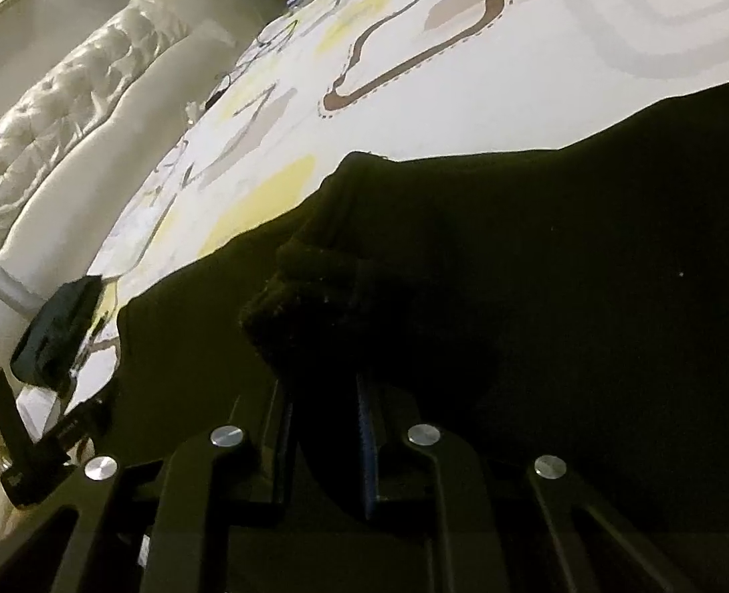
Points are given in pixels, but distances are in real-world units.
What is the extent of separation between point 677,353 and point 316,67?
2.134 ft

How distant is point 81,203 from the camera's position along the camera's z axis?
3.119 feet

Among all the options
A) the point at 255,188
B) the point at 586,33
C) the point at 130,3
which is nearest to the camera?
the point at 586,33

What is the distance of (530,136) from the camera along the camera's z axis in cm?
20.2

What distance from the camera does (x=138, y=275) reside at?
0.61 meters

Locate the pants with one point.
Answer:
[319, 276]

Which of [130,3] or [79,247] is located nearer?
[79,247]

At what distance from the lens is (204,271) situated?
0.32m

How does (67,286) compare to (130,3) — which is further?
(130,3)

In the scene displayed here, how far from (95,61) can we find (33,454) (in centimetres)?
142.4

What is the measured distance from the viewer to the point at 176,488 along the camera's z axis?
0.06 metres

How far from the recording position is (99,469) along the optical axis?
64 millimetres

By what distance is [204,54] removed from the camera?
1.29m

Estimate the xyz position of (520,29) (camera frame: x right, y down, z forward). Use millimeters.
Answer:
(133, -212, 266)

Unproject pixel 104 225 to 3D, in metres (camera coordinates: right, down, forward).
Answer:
(-0.737, -0.188, 0.989)

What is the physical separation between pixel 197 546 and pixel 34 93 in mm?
1548

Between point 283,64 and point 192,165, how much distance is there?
1.039 ft

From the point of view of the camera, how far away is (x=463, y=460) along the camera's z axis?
0.08 metres
